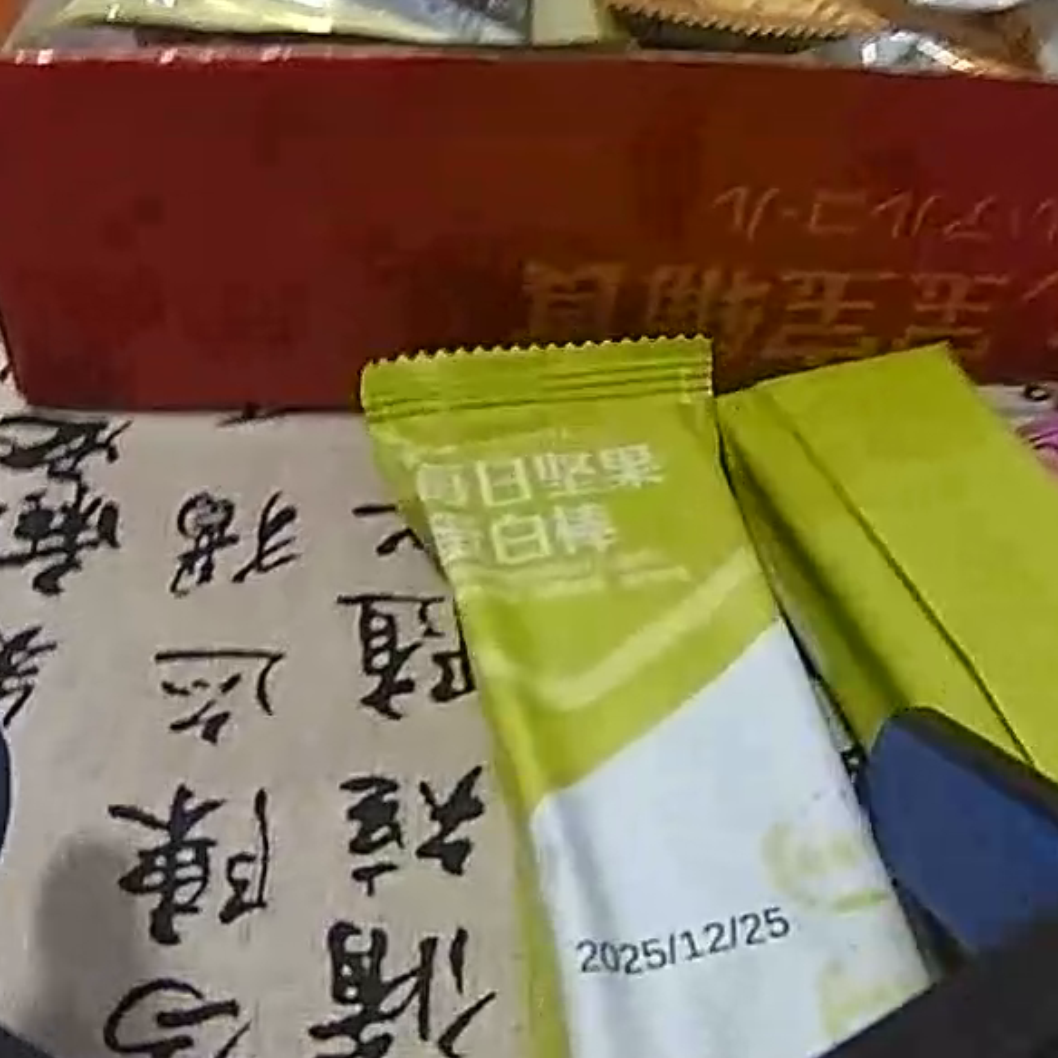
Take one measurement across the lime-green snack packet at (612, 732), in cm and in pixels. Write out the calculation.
True size ≈ 3.9 cm
Edges: (496, 763), (810, 681)
Size in pixels = sqrt((810 - 496)^2 + (763 - 681)^2) = 325 px
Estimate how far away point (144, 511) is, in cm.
21.6
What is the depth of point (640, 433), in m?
0.196
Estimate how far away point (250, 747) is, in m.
0.181
